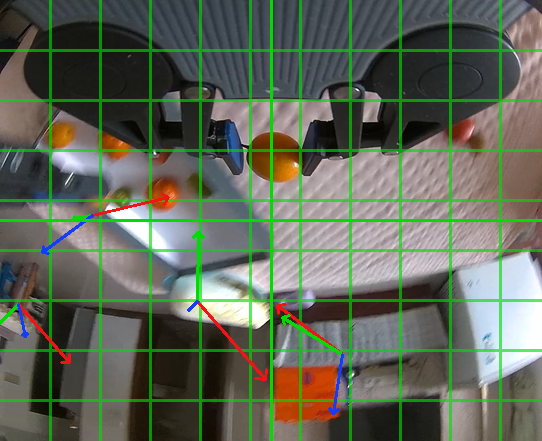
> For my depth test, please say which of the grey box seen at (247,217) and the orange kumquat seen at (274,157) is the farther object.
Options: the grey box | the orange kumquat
the grey box
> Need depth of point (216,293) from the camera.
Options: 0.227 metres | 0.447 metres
0.447 metres
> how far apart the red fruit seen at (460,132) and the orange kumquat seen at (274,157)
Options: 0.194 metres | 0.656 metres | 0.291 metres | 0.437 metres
0.194 metres
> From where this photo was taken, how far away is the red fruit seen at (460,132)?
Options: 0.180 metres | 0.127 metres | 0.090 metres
0.180 metres
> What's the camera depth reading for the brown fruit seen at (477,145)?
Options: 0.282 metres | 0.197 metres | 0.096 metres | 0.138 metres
0.197 metres
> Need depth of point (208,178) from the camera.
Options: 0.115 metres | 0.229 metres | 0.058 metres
0.229 metres
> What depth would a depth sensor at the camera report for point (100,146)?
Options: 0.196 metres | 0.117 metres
0.196 metres
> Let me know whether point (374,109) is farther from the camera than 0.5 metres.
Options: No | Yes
No
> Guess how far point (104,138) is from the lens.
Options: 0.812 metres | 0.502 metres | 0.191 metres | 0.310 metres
0.191 metres
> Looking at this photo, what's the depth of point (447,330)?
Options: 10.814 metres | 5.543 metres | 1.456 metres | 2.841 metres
1.456 metres
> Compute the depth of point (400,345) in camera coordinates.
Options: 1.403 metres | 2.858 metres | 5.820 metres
1.403 metres
